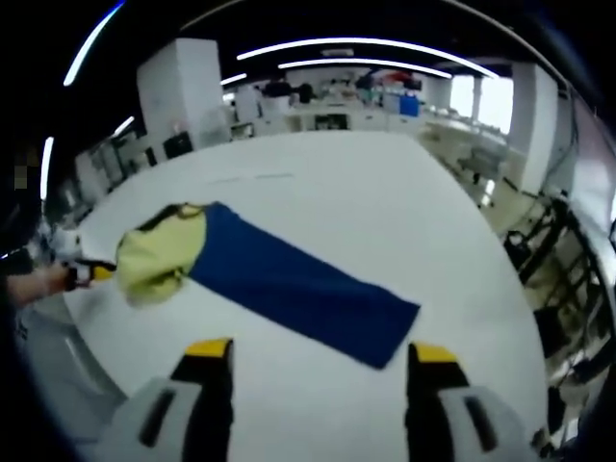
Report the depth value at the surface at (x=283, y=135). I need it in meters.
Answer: Roughly 0.968 m
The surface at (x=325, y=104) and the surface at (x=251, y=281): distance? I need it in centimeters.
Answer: Roughly 515.1 cm
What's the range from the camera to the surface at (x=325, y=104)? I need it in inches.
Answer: Roughly 156.8 in
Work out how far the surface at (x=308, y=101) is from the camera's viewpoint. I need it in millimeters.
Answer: Roughly 4296 mm
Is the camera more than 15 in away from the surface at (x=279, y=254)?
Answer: Nope
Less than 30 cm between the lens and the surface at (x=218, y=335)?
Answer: Yep
